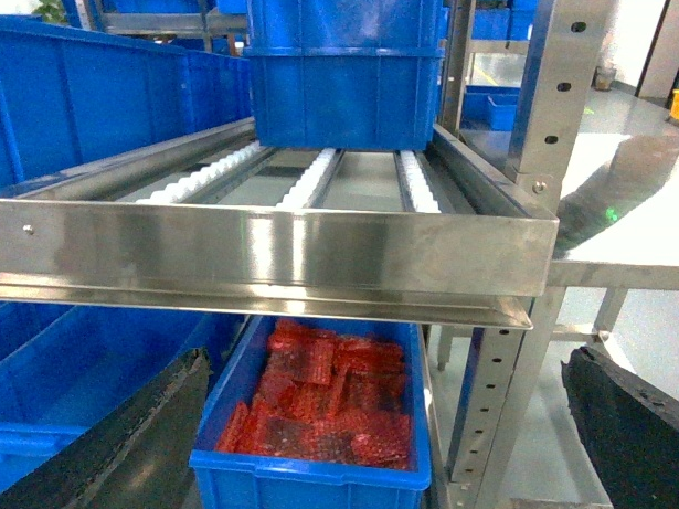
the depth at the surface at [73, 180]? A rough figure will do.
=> Around 450 mm.
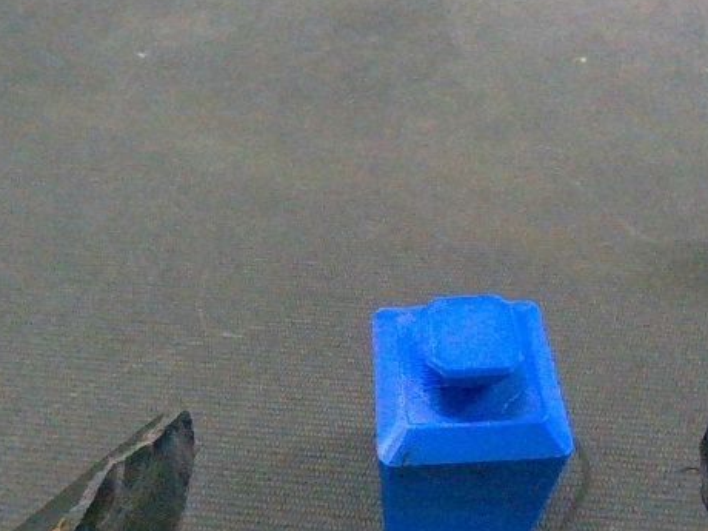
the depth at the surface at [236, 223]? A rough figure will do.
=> Around 292 mm.
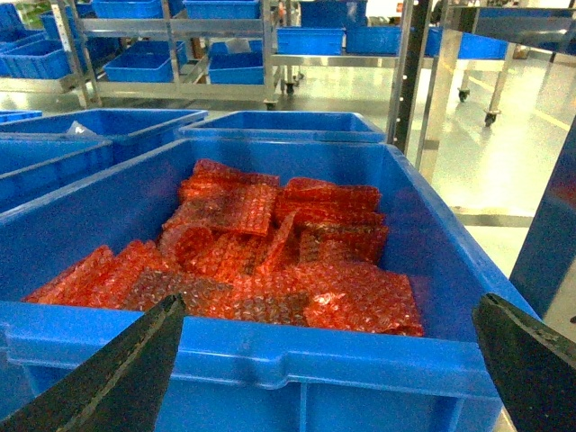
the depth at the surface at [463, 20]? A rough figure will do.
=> Around 658 mm.
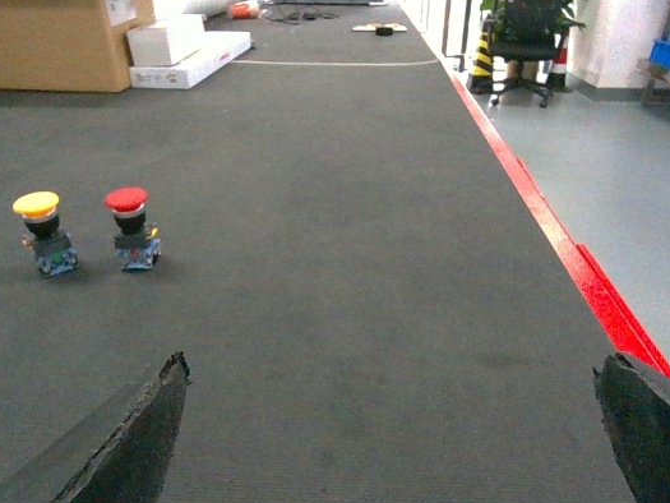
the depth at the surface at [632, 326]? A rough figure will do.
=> Around 454 mm.
